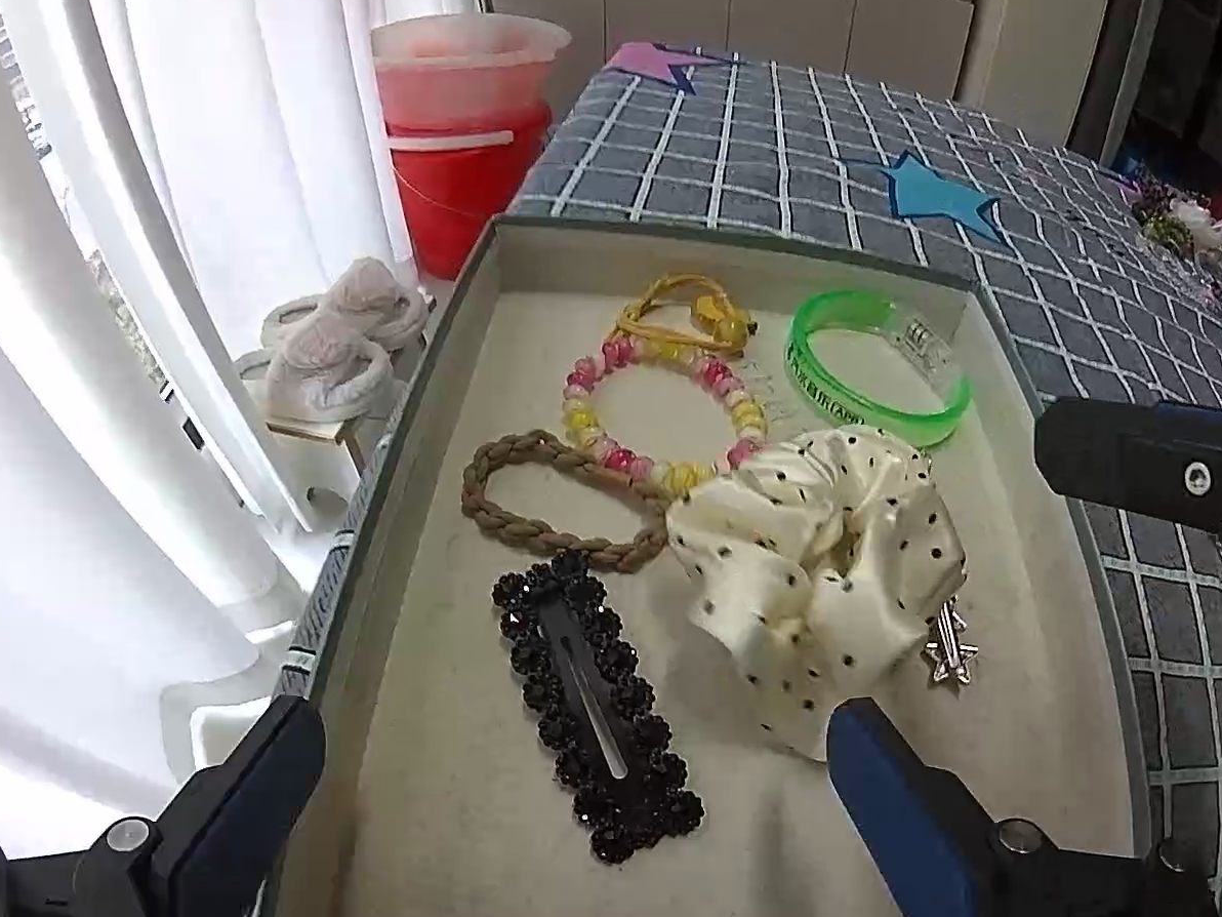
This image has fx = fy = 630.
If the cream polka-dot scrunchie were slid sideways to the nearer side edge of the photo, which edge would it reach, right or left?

right

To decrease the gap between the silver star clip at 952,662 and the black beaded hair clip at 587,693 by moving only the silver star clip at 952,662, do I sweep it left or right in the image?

left

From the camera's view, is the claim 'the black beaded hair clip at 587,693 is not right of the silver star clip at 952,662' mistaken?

no

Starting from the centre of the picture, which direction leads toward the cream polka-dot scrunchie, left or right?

right

